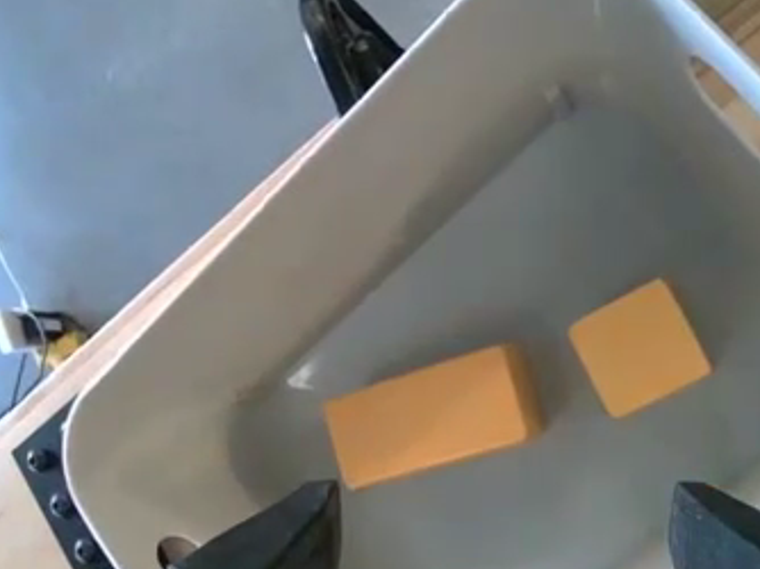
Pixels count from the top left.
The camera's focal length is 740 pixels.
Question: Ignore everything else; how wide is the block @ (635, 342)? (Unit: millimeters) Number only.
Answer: 30

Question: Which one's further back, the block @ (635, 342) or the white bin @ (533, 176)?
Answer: white bin

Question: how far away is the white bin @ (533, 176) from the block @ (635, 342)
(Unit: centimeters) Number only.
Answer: 7.2

